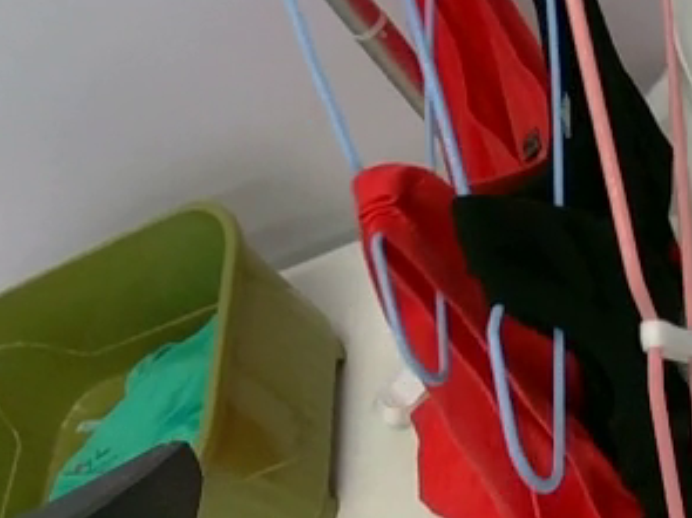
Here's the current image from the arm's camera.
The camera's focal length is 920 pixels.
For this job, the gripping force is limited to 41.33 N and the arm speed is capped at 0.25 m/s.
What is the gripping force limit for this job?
The gripping force is limited to 41.33 N.
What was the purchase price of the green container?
The price of the green container cannot be determined from the photo.
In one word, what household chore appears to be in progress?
Laundry
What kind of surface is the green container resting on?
The green container is resting on a plain, whitish surface.
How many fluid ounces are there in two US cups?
16 US fluid ounces
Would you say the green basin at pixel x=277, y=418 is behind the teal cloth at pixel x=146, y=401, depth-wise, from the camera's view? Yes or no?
no
